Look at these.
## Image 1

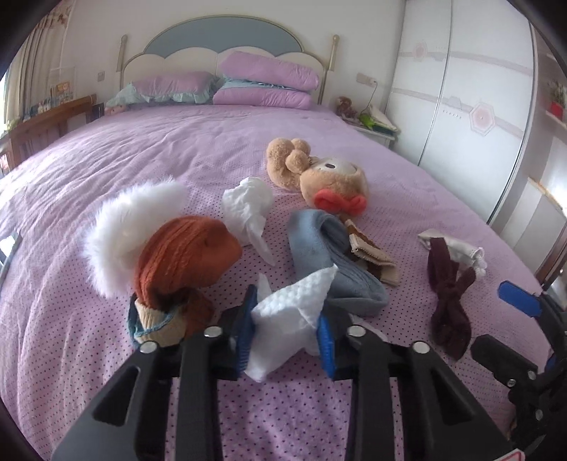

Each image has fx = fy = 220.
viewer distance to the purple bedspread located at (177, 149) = 35.2 centimeters
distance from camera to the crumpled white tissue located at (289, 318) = 8.8 centimeters
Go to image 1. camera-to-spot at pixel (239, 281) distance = 14.5 centimeters
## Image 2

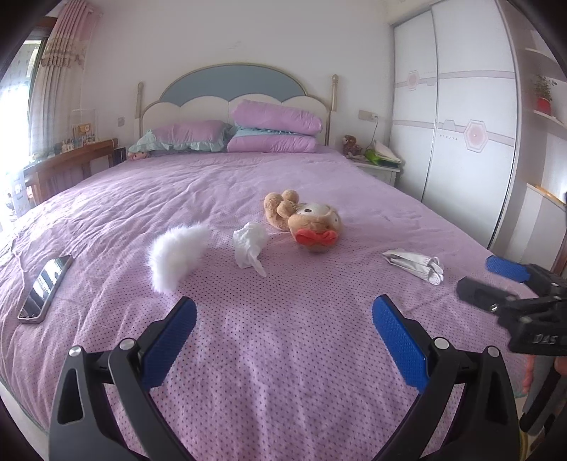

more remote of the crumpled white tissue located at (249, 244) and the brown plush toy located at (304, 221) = The brown plush toy
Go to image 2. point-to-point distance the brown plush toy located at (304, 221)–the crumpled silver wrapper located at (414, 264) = 15.8 centimeters
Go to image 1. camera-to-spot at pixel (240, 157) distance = 33.6 centimeters
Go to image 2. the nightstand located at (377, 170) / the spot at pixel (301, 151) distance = 72.7 centimeters
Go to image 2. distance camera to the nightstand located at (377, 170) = 162.5 centimeters
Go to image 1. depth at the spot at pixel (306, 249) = 14.5 centimeters
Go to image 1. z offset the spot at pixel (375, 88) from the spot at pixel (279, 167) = 125.2 centimeters
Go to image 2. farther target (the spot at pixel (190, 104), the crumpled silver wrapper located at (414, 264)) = The spot at pixel (190, 104)
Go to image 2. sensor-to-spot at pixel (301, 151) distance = 132.6 centimeters
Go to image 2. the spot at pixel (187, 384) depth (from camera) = 12.4 centimeters
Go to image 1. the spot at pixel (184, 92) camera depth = 100.0 centimeters
